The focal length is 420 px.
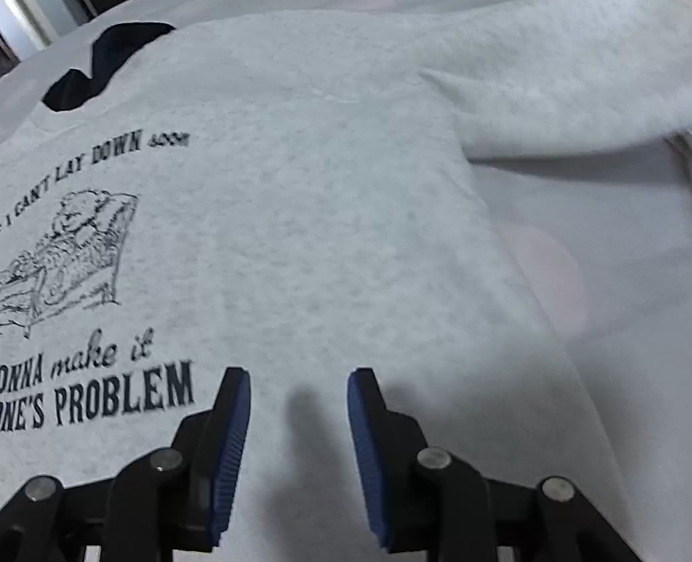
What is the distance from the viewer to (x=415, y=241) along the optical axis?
17.9 cm

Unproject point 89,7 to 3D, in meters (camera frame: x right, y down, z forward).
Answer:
(-1.063, -1.172, 1.262)

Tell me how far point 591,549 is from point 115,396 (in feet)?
0.642

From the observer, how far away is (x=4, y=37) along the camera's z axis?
192.3cm

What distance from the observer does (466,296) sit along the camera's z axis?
0.531 feet

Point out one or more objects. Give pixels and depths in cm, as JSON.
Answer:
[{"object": "bed", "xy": [649, 327], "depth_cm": 14.6}, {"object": "grey sweatshirt", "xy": [305, 190], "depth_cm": 21.5}]

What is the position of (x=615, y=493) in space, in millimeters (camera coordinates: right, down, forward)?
(98, 76, 113)

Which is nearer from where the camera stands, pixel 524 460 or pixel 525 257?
pixel 524 460

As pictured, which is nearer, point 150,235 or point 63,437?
point 63,437

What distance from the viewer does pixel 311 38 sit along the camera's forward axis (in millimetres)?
283

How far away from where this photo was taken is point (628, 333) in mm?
148

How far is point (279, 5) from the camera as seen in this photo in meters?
0.371

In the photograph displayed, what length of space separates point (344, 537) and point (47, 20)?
2000mm

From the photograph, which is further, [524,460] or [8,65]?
[8,65]

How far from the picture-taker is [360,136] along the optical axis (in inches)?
8.22

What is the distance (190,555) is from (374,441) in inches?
4.21

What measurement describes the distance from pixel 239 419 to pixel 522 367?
0.104m

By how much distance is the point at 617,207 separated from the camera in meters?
0.178
